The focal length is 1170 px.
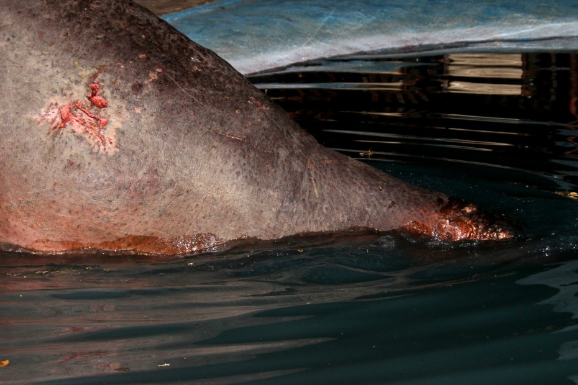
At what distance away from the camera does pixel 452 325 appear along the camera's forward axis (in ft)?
14.2

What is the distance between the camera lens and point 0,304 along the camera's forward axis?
4532 mm

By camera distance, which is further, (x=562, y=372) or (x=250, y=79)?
(x=250, y=79)

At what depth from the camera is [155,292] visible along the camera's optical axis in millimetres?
4629

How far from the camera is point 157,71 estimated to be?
490 centimetres

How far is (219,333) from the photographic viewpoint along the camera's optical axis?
167 inches

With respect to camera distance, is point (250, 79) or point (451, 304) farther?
point (250, 79)

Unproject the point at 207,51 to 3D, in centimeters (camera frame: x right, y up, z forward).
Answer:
(-37, 64, 528)

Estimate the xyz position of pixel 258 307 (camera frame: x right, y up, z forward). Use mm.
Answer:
(-119, -442, 4509)

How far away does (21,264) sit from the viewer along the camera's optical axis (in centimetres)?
493

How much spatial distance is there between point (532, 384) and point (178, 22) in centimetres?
691

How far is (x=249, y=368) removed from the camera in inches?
154

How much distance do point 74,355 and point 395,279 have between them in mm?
1416

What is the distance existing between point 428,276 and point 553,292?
498 mm

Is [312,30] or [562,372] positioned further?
[312,30]

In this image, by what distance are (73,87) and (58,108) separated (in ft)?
0.36

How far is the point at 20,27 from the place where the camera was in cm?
486

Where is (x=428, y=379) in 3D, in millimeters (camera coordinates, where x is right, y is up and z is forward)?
(451, -606, 3849)

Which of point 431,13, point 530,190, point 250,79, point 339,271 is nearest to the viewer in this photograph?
point 339,271

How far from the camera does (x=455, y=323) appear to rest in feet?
14.3

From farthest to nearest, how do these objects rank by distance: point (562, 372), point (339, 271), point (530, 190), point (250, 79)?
1. point (250, 79)
2. point (530, 190)
3. point (339, 271)
4. point (562, 372)

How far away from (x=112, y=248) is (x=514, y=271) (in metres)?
1.70

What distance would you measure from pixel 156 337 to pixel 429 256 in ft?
4.57
